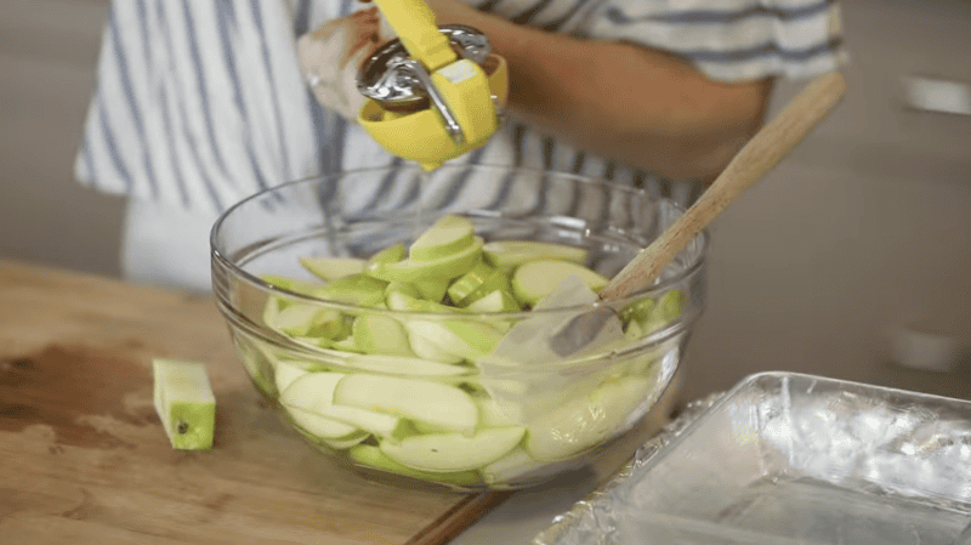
1. Range to the apple slice near (454, 449)? I need it in inches. Number only.
31.4
2. I want to know how far the wooden spoon handle near (733, 181) is from the pile of apple slices near (436, 357). I need it in inches. Number only.
7.3
3. What's the distance from my viewpoint to the bowl rim? I need it in inches. Number only.
30.7
